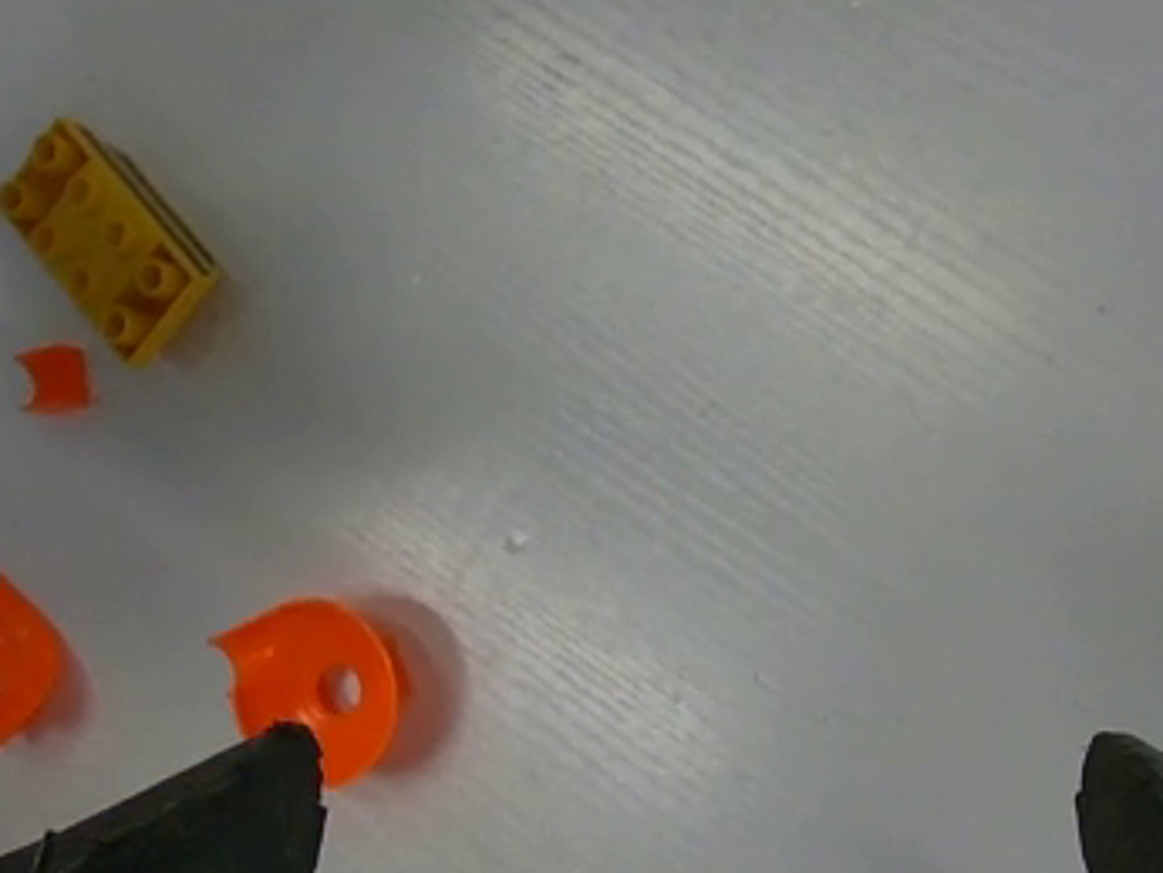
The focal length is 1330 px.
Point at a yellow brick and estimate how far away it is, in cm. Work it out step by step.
Position in the image: (109, 237)
Endpoints: (31, 145), (184, 329)
Size in pixels = sqrt((184 - 31)^2 + (329 - 145)^2) = 239 px
True size: about 6.4 cm
Depth = focal length * true size / size in pixels = 1330 * 6.4 / 239 = 35.6 cm
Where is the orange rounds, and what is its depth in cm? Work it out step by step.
Position in the image: (321, 682)
Endpoints: (295, 600), (341, 783)
Size in pixels = sqrt((341 - 295)^2 + (783 - 600)^2) = 189 px
True size: about 4.7 cm
Depth = focal length * true size / size in pixels = 1330 * 4.7 / 189 = 33.1 cm
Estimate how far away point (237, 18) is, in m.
0.35
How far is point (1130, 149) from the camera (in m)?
0.28
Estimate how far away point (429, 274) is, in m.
0.33
